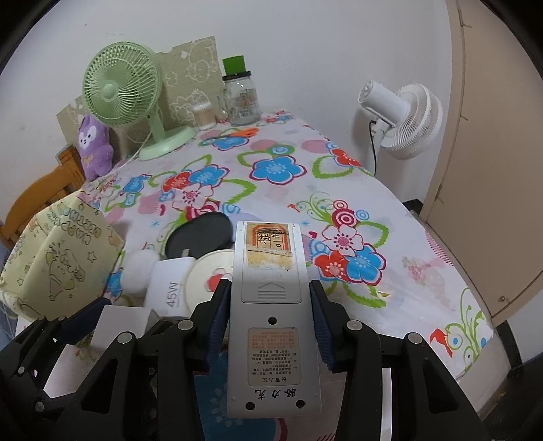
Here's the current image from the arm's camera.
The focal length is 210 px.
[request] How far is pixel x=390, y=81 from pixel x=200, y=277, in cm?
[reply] about 90.9 cm
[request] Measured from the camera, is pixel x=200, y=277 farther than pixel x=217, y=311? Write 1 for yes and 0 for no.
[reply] 1
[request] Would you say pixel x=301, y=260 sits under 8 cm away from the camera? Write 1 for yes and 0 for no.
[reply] 0
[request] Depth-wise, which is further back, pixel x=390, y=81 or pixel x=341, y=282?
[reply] pixel x=390, y=81
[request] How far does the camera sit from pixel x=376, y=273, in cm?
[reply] about 16.1 cm
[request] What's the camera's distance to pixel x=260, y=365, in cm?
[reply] about 8.2 cm
